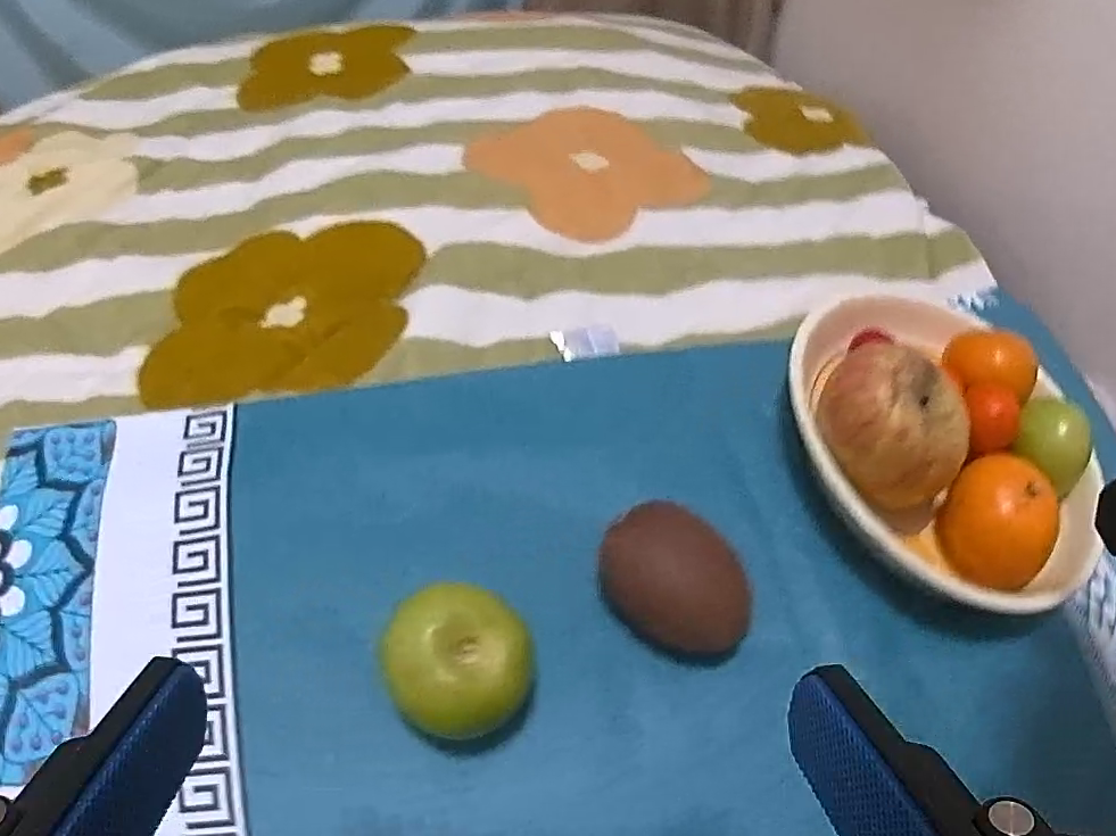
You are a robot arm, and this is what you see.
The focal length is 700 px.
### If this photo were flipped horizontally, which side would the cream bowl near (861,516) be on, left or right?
Left.

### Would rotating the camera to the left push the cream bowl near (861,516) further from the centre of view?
Yes.

